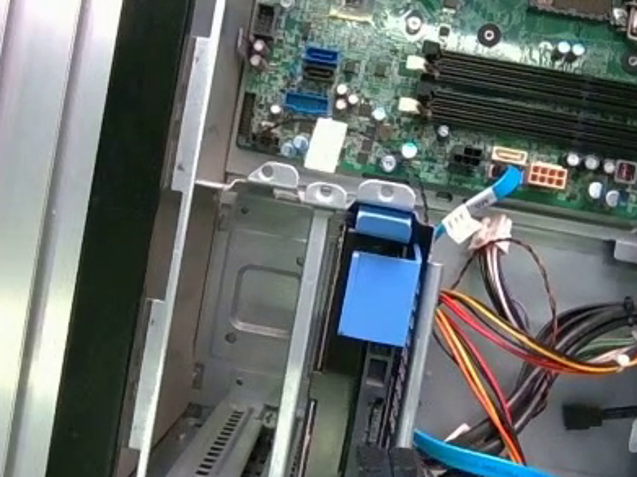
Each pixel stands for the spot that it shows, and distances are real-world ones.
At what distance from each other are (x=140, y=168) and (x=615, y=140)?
0.799 ft

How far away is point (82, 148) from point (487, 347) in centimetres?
24.7

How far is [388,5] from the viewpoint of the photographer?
12.93 inches

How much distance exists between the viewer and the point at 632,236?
0.334m

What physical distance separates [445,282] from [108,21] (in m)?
0.233

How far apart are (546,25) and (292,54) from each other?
132mm

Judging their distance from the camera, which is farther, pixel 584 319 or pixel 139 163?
pixel 584 319

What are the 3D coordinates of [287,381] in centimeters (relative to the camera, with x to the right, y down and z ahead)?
(-0.9, 4.4, 20.0)

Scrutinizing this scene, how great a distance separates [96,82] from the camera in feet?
1.175

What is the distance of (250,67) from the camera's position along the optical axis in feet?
1.090

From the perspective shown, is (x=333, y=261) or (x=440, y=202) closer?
(x=333, y=261)

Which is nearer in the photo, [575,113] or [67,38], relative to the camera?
[575,113]

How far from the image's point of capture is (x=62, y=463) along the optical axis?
0.185 meters

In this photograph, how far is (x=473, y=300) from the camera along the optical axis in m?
0.284

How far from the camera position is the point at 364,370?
200mm

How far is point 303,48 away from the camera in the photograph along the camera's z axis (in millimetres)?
331

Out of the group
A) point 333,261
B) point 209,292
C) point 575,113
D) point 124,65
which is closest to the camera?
point 124,65

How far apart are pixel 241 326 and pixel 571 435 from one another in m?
0.189

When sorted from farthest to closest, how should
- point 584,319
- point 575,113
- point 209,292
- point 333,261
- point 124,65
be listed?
point 209,292 → point 575,113 → point 584,319 → point 333,261 → point 124,65

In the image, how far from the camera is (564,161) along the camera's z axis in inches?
12.57

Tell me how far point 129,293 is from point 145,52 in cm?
6.7

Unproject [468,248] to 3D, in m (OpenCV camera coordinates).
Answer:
(0.080, 0.005, 0.340)

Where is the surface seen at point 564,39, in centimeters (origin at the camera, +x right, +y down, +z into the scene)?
(12.7, -10.2, 32.4)
